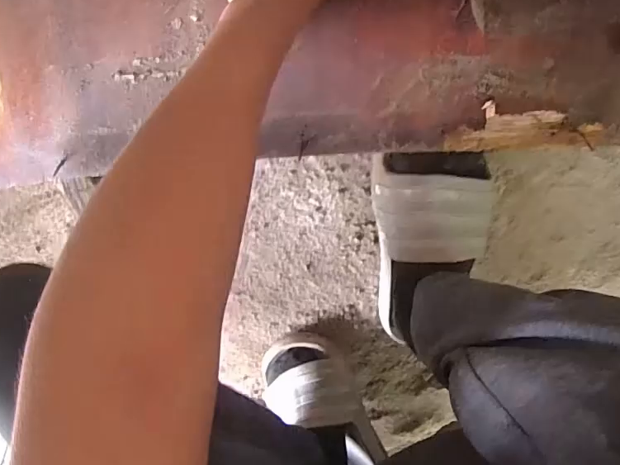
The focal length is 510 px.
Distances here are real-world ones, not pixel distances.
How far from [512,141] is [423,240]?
0.131 metres

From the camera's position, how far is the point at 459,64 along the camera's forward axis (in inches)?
15.31

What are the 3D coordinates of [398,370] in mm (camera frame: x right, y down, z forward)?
(115, 187, 667)

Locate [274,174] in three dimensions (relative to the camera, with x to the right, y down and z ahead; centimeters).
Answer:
(-3.8, -5.9, 52.2)

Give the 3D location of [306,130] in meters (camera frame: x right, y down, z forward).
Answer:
(-0.005, -0.086, 0.433)

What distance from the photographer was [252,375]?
2.234ft

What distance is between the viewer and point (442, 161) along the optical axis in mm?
454

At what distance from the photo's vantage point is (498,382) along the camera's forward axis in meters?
0.262

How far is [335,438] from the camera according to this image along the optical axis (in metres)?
0.607

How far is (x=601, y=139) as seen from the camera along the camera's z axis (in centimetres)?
43.5

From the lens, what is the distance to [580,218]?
1.770ft

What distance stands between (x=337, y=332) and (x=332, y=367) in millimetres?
45

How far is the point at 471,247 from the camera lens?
50.2 cm

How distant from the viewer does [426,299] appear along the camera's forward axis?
44.5 cm
